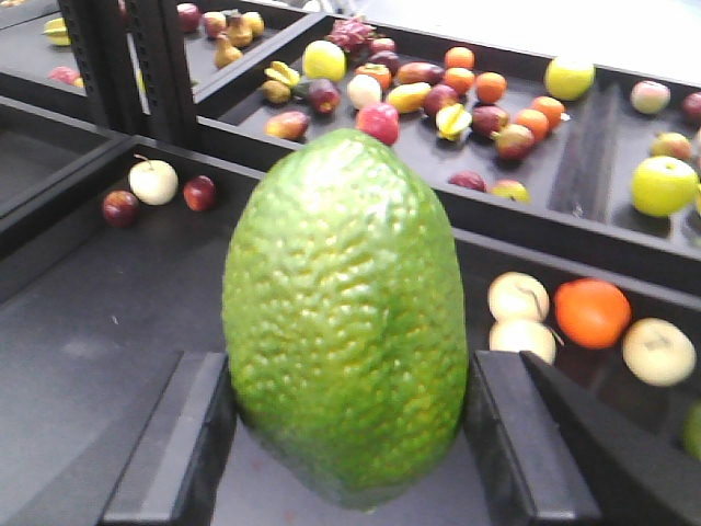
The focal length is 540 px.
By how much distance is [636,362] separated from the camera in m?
0.735

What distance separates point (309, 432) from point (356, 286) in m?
0.036

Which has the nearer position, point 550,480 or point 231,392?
point 550,480

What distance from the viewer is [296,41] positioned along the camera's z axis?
1521mm

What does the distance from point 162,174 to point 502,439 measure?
989 millimetres

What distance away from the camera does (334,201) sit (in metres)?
0.119

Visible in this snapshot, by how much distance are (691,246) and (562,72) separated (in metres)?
0.583

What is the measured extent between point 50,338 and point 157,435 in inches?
31.68

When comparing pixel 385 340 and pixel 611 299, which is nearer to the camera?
pixel 385 340

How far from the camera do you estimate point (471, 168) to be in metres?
1.159

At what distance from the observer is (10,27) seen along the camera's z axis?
1.687m

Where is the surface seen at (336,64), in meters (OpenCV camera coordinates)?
(-0.031, -0.455, 1.362)

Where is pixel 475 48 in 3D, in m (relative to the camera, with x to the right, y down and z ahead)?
(0.356, -0.549, 1.518)

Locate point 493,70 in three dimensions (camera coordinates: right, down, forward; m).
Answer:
(0.407, -0.490, 1.525)

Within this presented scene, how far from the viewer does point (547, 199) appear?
1081mm

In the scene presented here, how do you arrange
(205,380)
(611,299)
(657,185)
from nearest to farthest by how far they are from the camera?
(205,380)
(611,299)
(657,185)

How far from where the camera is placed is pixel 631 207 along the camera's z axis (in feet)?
3.512

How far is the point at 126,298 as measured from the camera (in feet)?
2.793

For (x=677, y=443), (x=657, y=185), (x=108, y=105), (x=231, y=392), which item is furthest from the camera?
(x=108, y=105)

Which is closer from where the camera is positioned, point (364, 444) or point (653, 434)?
point (364, 444)

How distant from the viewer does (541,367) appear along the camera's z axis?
118 millimetres

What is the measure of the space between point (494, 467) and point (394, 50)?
5.370 feet

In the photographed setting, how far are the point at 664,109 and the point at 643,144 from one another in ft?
0.716
